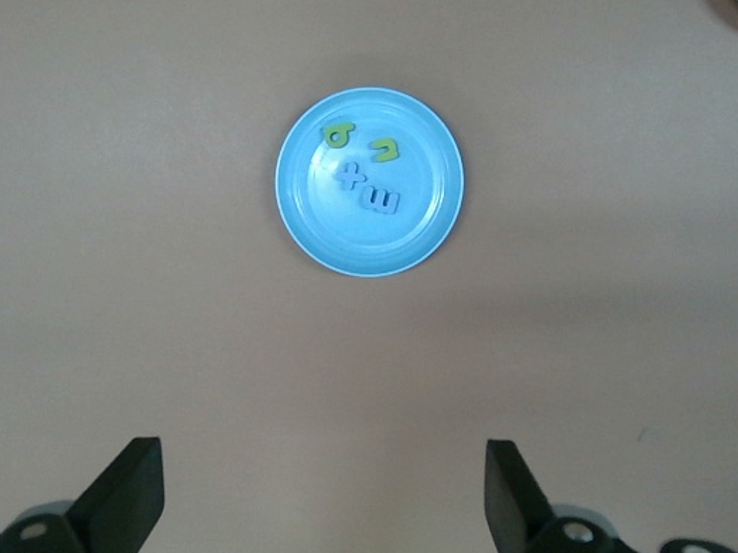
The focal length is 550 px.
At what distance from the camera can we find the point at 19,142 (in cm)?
59.1

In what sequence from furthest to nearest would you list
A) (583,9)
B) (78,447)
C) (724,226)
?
(78,447), (724,226), (583,9)

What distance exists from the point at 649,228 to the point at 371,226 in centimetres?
31.1

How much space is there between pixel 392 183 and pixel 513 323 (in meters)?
0.21

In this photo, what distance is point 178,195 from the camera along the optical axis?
603 mm

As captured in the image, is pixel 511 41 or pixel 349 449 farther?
pixel 349 449

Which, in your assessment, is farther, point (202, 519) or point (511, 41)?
point (202, 519)

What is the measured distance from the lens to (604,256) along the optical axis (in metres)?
0.62

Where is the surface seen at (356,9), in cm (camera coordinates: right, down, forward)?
(-1.3, -28.1, 56.7)

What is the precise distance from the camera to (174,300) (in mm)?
626

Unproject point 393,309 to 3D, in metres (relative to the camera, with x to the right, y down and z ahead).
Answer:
(0.028, 0.037, 0.629)

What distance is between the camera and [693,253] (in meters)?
0.62

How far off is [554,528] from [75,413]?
26.66 inches

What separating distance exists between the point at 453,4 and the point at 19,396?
669mm

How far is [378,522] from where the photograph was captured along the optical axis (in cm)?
67.9

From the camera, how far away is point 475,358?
2.100ft

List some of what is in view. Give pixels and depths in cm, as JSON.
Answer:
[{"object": "blue plate", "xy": [324, 224], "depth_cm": 60.3}]

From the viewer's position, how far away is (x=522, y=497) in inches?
4.79
